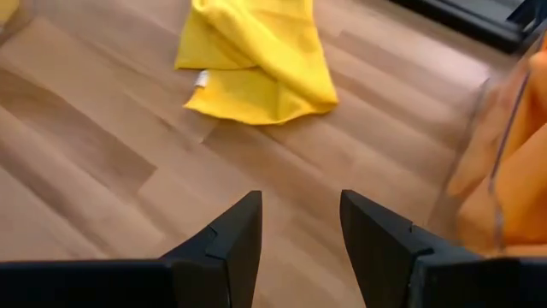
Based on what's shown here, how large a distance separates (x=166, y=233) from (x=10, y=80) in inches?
10.28

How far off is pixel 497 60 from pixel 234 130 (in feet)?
0.996

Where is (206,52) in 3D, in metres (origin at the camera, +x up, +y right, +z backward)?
(0.115, -0.081, -0.311)

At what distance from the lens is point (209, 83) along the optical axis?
11.83 inches

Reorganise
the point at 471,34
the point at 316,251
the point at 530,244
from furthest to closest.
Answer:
the point at 471,34 > the point at 316,251 > the point at 530,244

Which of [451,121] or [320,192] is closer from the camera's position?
[320,192]

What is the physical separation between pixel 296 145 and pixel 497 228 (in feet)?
0.566

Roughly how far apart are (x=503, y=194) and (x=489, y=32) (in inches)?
8.71

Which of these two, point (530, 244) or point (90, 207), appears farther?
point (90, 207)

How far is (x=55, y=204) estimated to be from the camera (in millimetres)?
266

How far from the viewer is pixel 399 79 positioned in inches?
11.97

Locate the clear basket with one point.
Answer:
[504,146]

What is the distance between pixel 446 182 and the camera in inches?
10.49

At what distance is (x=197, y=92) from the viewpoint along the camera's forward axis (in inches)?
11.55

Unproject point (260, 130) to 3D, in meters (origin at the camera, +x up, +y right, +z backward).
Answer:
(0.025, -0.019, -0.288)

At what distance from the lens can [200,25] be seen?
0.319m

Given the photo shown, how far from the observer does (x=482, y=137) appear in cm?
23.5

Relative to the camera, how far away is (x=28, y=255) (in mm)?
251
